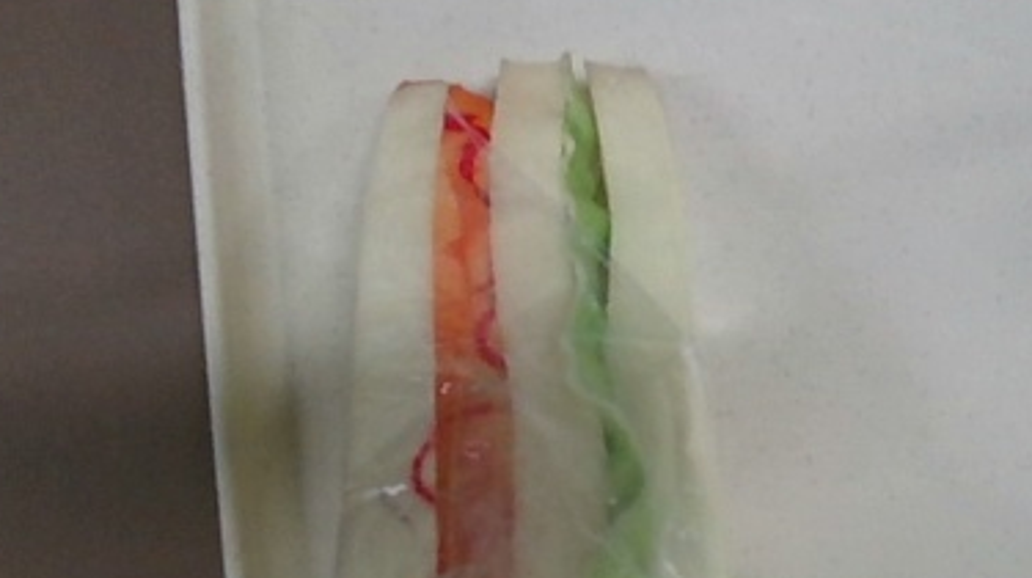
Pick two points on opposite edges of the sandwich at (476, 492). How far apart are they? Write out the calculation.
Real size ≈ 5.2 cm
Edge pixels: (342, 492), (711, 492)
Size in pixels = 711 - 342 = 369 px
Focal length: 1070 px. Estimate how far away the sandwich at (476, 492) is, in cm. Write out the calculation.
Depth = focal length · real size / size in pixels = 1070 · 5.2 / 369 = 15.1 cm
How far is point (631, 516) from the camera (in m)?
0.147
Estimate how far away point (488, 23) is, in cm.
19.7
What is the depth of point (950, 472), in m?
0.208
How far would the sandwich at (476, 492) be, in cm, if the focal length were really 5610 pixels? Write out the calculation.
Depth = focal length · real size / size in pixels = 5610 · 5.2 / 369 = 79.1 cm
